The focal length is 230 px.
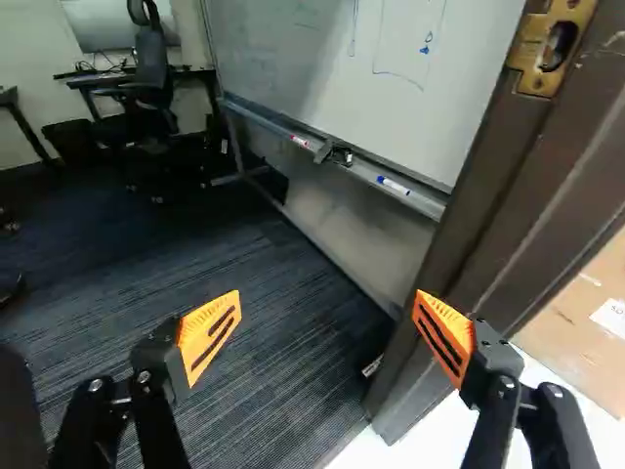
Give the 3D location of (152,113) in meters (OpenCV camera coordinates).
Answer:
(-1.273, -0.984, 1.729)

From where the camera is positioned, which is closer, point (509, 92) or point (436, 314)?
point (436, 314)

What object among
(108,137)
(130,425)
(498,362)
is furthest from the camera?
(108,137)

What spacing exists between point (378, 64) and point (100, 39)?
276.9cm

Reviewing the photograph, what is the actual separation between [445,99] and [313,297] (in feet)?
3.12

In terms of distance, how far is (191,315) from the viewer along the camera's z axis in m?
0.14

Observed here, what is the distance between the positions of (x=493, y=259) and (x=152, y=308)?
1.35 metres

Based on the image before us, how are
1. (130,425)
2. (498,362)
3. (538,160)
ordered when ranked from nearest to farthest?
(498,362), (538,160), (130,425)

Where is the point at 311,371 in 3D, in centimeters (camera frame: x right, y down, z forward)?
(-4.2, 50.2, 91.4)

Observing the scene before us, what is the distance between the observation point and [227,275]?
1283 mm

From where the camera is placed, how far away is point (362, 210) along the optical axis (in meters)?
1.08

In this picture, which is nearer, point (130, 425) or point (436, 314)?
point (436, 314)

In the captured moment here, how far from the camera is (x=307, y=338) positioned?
101.9 cm

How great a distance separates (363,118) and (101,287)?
1.50m

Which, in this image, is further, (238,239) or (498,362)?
(238,239)

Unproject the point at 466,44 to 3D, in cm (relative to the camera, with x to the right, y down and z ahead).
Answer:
(28.4, -39.3, 44.6)

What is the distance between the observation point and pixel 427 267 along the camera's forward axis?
0.35 meters

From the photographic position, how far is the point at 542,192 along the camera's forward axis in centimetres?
19.8

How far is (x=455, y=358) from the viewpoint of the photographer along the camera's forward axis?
127 mm

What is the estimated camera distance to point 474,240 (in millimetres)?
269

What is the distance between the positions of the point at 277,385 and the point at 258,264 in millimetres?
663

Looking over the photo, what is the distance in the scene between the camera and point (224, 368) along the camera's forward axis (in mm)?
917

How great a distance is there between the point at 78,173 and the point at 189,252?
6.063 ft
